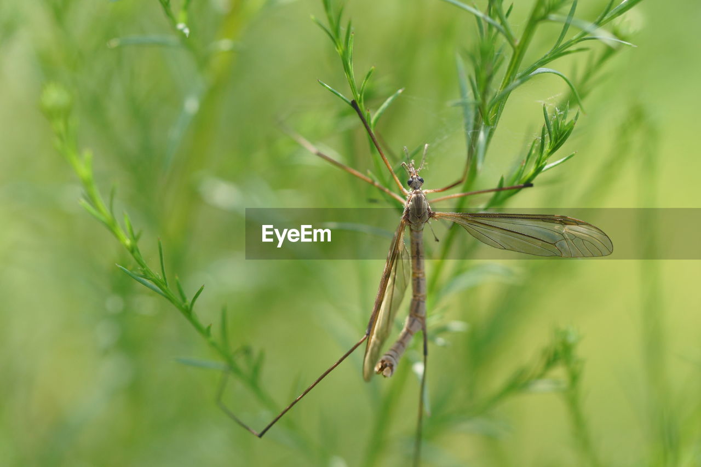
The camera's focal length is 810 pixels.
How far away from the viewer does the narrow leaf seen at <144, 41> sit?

Approx. 3.9 inches.

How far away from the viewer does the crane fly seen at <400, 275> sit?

Approx. 4.2 inches.

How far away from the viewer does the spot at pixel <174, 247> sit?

Approx. 4.8 inches.

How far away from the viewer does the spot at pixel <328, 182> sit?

Approx. 5.3 inches.

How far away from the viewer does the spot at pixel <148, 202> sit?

Approx. 4.9 inches.

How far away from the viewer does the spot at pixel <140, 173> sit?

Approx. 4.9 inches.

